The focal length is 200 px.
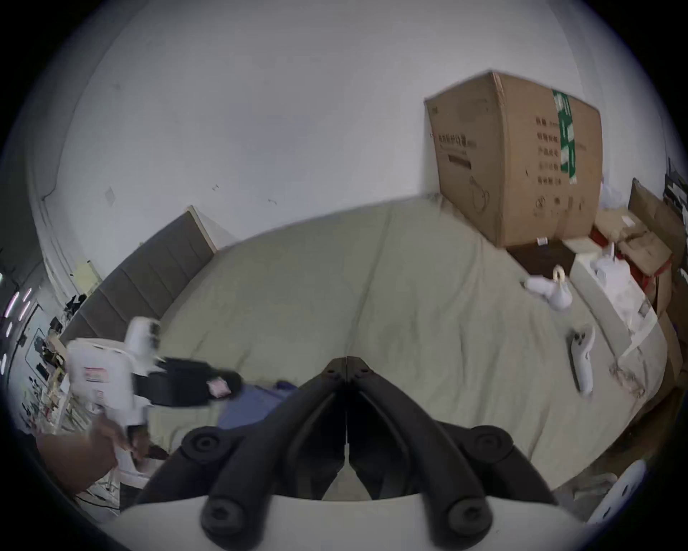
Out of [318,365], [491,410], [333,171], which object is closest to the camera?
[491,410]

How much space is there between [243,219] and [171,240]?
0.479 meters

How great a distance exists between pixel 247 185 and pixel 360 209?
0.667 metres

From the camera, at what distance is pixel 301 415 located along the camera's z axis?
6.0cm

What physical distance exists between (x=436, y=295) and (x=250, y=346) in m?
0.471

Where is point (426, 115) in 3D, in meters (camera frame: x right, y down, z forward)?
(0.404, -0.779, 0.737)

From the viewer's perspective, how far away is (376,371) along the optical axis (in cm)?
33.9

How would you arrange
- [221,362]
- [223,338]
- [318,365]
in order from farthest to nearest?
1. [223,338]
2. [221,362]
3. [318,365]

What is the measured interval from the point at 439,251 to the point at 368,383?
1.854 ft

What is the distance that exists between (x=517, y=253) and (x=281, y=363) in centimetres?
69.6

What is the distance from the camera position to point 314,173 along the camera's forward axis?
3.185 ft

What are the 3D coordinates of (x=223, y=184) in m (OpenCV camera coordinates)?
(-0.724, -0.550, 1.011)

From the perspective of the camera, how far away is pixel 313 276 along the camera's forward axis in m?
0.636

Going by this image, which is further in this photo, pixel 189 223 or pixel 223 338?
pixel 189 223

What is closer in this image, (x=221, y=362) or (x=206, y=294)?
(x=221, y=362)

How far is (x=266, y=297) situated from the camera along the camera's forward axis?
0.616m

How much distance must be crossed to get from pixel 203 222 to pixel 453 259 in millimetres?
1474

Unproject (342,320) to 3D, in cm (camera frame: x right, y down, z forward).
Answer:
(-0.4, 10.2, 46.1)

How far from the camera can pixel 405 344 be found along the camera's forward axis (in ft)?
1.196

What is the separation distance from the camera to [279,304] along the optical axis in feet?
1.865

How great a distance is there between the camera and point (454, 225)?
25.62 inches

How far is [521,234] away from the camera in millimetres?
452

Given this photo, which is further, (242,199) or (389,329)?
(242,199)
